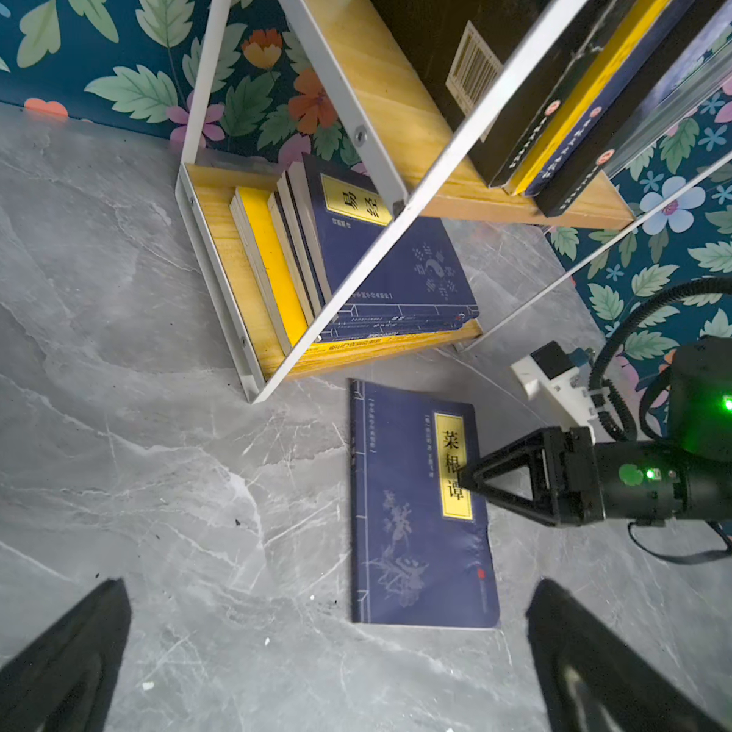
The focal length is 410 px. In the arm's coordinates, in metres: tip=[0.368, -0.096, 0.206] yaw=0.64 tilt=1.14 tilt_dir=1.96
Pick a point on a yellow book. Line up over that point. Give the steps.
Yellow book: pixel (637, 32)
Going straight down, the gripper lands at: (168, 651)
Error right in the picture ≈ 0.080 m
Error up in the picture ≈ 0.169 m
Picture right, in the arm's axes = (cos(yaw), sin(yaw)) = (cos(0.64), sin(0.64)) = (0.802, 0.597)
Picture up, in the arm's axes = (-sin(yaw), cos(yaw)) = (-0.597, 0.802)
Move = error right × picture right + error up × picture up = 0.080 × (0.802, 0.597) + 0.169 × (-0.597, 0.802) = (-0.037, 0.183) m
Goal = tip + move = (0.368, -0.096) + (-0.037, 0.183) = (0.331, 0.087) m
Distance to move = √((-0.037)² + 0.183²) = 0.187 m
Lined up before the move (within 0.02 m)? 0.187 ≥ 0.02, so no
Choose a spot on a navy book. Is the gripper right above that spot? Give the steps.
Navy book: pixel (422, 565)
Going straight down, the gripper lands at: (168, 651)
Error right in the picture ≈ 0.191 m
Error up in the picture ≈ 0.057 m
Picture right, in the arm's axes = (cos(yaw), sin(yaw)) = (cos(0.64), sin(0.64)) = (0.802, 0.597)
Picture up, in the arm's axes = (-sin(yaw), cos(yaw)) = (-0.597, 0.802)
Move = error right × picture right + error up × picture up = 0.191 × (0.802, 0.597) + 0.057 × (-0.597, 0.802) = (0.119, 0.160) m
Goal = tip + move = (0.368, -0.096) + (0.119, 0.160) = (0.487, 0.064) m
Distance to move = √(0.119² + 0.160²) = 0.199 m
Lined up (within 0.02 m)? 0.199 ≥ 0.02, so no
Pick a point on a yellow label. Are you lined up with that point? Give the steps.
Yellow label: pixel (450, 425)
Going straight down, the gripper lands at: (168, 651)
Error right in the picture ≈ 0.243 m
Error up in the picture ≈ 0.187 m
Picture right, in the arm's axes = (cos(yaw), sin(yaw)) = (cos(0.64), sin(0.64)) = (0.802, 0.597)
Picture up, in the arm's axes = (-sin(yaw), cos(yaw)) = (-0.597, 0.802)
Move = error right × picture right + error up × picture up = 0.243 × (0.802, 0.597) + 0.187 × (-0.597, 0.802) = (0.083, 0.295) m
Goal = tip + move = (0.368, -0.096) + (0.083, 0.295) = (0.451, 0.199) m
Distance to move = √(0.083² + 0.295²) = 0.306 m
Lined up (within 0.02 m)? 0.306 ≥ 0.02, so no
